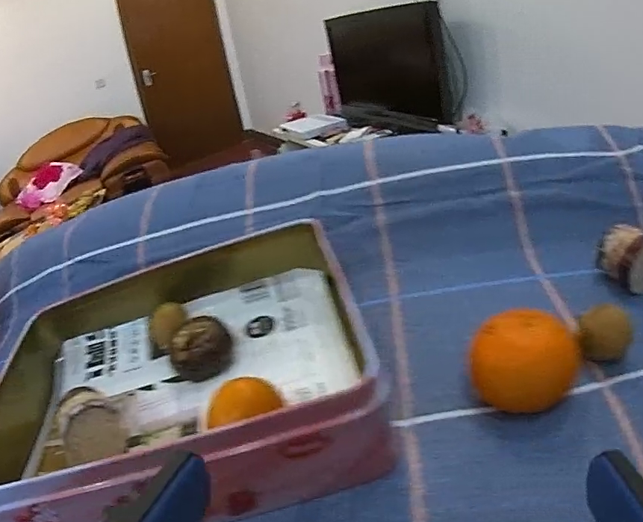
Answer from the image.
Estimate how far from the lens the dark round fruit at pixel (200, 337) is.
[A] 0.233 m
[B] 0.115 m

A

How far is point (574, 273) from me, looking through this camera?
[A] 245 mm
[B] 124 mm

A

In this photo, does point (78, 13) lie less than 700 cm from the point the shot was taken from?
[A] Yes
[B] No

A

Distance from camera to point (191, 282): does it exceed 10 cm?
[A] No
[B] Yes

B

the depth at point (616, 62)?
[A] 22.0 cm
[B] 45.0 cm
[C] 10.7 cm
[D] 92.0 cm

D

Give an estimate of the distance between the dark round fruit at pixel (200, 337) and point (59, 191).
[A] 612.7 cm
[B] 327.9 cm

B

